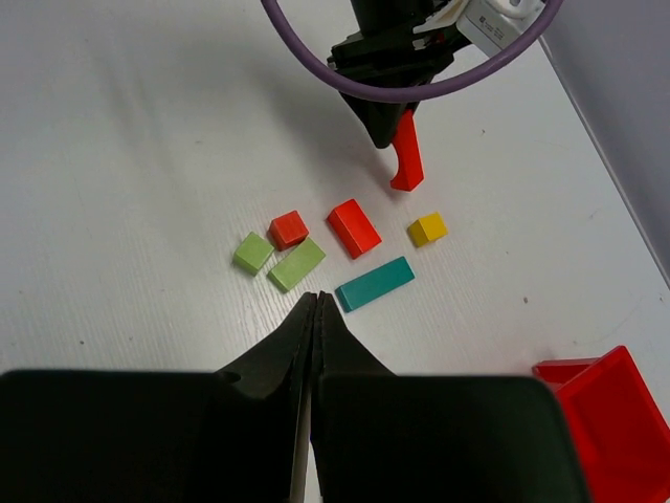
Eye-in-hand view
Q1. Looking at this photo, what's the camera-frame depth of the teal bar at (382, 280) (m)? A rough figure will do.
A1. 0.39 m.

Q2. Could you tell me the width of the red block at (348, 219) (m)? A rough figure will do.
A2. 0.03 m.

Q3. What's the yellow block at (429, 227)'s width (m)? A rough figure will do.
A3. 0.04 m.

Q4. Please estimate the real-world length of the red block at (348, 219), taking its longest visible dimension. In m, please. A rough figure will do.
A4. 0.05 m.

